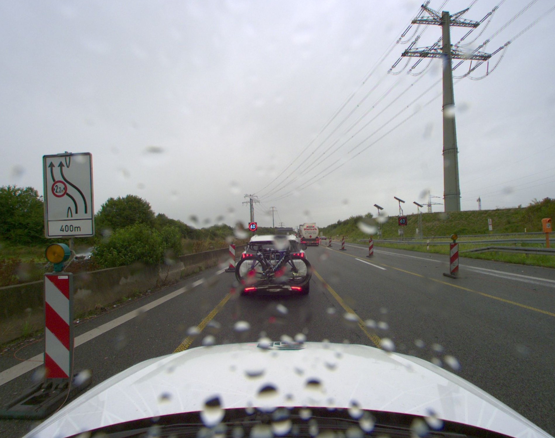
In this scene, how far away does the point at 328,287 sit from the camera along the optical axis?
807 cm

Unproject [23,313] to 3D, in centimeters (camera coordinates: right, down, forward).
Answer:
(-408, 150, 446)

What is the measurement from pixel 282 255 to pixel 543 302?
18.5 ft

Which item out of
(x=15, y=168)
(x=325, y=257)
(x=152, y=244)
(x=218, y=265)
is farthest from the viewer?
(x=325, y=257)

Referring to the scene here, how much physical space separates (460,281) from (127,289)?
1021 cm

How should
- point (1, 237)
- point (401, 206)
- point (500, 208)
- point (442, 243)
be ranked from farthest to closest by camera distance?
point (500, 208) → point (1, 237) → point (401, 206) → point (442, 243)

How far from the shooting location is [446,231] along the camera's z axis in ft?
188

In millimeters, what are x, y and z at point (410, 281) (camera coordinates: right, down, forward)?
(4274, 1988, 9073)

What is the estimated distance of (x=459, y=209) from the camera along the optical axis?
244ft

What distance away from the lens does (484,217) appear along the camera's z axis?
183 feet

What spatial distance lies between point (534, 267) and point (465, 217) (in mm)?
54510

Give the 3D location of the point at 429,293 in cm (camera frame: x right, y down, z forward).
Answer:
(378, 186, 702)

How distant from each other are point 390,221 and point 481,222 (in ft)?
81.4

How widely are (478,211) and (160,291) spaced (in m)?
67.3

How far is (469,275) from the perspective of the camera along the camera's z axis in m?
9.97

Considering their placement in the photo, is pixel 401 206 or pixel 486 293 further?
pixel 401 206

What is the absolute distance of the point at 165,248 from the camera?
9052 millimetres

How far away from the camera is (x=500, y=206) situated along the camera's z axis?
183ft

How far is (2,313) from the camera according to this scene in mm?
4123

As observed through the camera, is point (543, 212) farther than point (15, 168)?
Yes

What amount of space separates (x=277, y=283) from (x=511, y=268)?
11.2 m

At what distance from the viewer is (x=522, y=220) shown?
49953 millimetres

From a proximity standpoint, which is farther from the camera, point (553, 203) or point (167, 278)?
point (553, 203)
